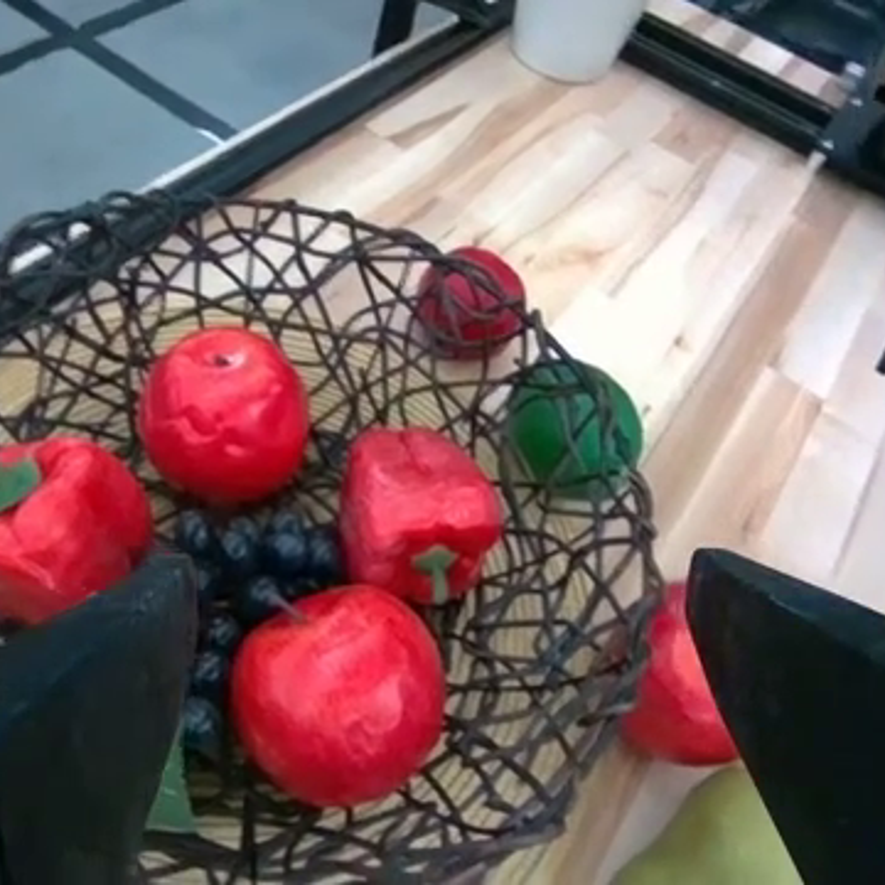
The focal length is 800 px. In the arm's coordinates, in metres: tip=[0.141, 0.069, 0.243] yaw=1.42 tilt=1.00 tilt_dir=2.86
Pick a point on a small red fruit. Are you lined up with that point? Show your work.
Small red fruit: at (473, 298)
Where the gripper would land if lowered straight down: (266, 878)
Error right in the picture ~ 0.069 m
Error up in the picture ~ 0.235 m
Picture right, in the arm's axes = (cos(yaw), sin(yaw)) = (cos(1.42), sin(1.42)) = (0.150, 0.989)
Picture up, in the arm's axes = (-sin(yaw), cos(yaw)) = (-0.989, 0.150)
Move = error right * picture right + error up * picture up = 0.069 * (0.150, 0.989) + 0.235 * (-0.989, 0.150) = (-0.222, 0.103) m
New position = tip + move = (0.141, 0.069) + (-0.222, 0.103) = (-0.081, 0.172) m
Distance to move = sqrt((-0.222)**2 + 0.103**2) = 0.245 m
Lined up (within 0.02 m)? 0.245 >= 0.02, so no
